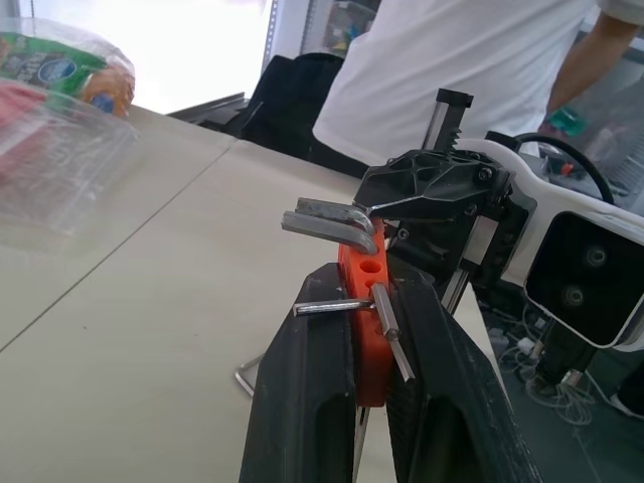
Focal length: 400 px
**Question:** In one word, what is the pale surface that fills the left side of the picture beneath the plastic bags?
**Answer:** Table

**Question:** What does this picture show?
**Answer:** A black gripper holds an orange-red holder with metal hex keys over a pale table, with another robot arm and a person in a white shirt behind it.

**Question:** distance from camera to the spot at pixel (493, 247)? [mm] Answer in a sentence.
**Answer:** Seen from the camera, the spot at pixel (493, 247) lies at a depth of 160 millimetres.

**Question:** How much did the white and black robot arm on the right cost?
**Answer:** Can't tell from the photo.

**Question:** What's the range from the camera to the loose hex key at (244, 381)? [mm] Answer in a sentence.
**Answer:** The z-distance from the camera to the loose hex key at (244, 381) is 287 millimetres.

